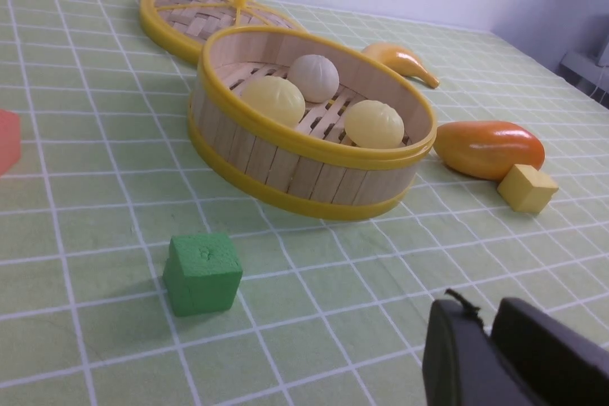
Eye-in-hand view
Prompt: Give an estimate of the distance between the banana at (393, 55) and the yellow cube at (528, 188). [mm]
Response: It's about 268 millimetres.

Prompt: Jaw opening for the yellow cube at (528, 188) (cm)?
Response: About 4.7 centimetres, judging by the image.

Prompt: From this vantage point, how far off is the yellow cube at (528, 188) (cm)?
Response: About 48.6 centimetres.

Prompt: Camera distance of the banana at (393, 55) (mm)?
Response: It's 664 millimetres away.

